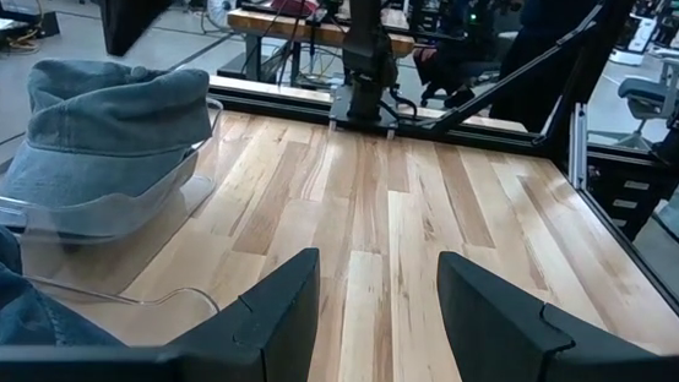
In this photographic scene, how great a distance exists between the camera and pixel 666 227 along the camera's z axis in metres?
2.470

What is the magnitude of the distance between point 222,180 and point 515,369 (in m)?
0.518

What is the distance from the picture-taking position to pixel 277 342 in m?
0.061

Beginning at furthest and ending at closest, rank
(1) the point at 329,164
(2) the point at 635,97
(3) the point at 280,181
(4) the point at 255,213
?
1. (2) the point at 635,97
2. (1) the point at 329,164
3. (3) the point at 280,181
4. (4) the point at 255,213

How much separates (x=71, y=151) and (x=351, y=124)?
466mm

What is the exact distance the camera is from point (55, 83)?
0.401 metres

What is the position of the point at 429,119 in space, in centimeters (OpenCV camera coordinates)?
(18.1, -14.4, 79.6)

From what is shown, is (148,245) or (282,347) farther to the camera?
(148,245)

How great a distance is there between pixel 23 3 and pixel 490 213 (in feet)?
18.168

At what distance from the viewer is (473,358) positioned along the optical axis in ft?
0.272

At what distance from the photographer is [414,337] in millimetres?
355

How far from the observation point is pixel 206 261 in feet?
1.340

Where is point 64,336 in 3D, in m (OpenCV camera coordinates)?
(-0.153, 0.081, 0.221)

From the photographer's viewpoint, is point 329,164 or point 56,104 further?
point 329,164

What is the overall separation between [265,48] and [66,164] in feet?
5.577

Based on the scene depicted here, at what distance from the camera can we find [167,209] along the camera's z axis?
1.551 ft

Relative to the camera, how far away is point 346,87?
0.878 meters

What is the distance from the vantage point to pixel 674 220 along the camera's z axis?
7.905 feet

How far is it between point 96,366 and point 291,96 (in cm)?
82.2

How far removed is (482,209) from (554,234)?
0.328 ft

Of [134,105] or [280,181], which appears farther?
[280,181]

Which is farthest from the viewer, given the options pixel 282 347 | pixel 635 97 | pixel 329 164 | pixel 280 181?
pixel 635 97

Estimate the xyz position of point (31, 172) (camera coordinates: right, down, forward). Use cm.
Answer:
(-27.9, -1.7, 36.4)
